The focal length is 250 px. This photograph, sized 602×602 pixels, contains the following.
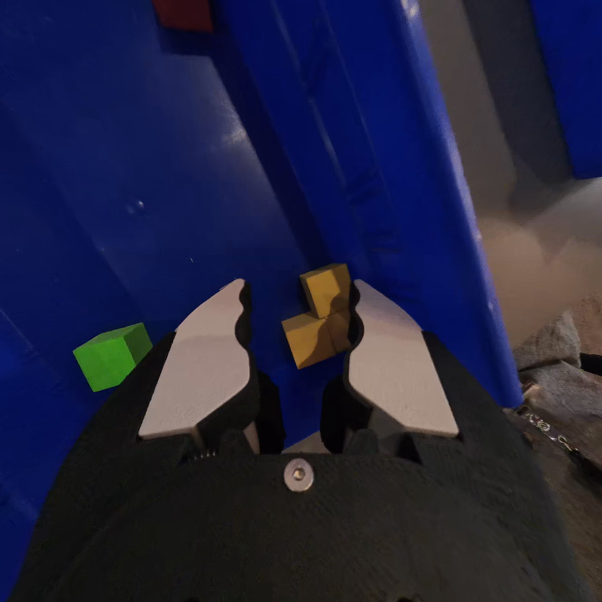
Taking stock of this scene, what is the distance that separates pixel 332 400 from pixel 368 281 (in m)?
0.095

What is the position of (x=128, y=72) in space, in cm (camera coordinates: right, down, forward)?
(-8.9, -11.7, 13.0)

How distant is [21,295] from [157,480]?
0.530ft

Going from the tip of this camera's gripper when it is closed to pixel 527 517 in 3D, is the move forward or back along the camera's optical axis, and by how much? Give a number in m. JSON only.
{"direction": "back", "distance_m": 0.097}

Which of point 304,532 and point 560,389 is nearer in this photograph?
point 304,532

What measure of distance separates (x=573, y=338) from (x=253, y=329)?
486 mm

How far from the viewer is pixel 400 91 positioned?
69 mm

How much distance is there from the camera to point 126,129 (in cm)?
13.5

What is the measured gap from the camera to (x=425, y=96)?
64mm

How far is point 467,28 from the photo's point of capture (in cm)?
15.5

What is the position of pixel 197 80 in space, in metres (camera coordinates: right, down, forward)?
(-0.056, -0.119, 0.136)

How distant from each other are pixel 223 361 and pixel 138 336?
94 millimetres

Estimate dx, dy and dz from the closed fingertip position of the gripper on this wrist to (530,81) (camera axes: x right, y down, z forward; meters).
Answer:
(0.153, -0.136, 0.024)

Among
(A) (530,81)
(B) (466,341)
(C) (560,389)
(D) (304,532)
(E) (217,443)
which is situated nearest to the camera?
(D) (304,532)

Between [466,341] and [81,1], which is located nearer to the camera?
[466,341]

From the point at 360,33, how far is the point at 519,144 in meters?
0.173

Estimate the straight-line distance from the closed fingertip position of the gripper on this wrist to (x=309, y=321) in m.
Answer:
0.024

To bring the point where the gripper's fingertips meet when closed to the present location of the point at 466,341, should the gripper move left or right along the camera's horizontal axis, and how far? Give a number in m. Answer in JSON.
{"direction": "right", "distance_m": 0.062}

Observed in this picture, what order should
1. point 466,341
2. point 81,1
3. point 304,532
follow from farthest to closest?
point 81,1
point 466,341
point 304,532

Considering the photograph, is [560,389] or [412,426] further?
[560,389]

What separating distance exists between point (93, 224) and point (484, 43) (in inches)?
10.23

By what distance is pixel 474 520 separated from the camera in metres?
0.043

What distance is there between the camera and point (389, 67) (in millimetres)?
69

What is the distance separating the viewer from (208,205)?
0.149 meters

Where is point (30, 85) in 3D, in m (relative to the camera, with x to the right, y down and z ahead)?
(-0.133, -0.106, 0.124)

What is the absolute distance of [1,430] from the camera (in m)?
0.117

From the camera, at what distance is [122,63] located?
0.422 ft
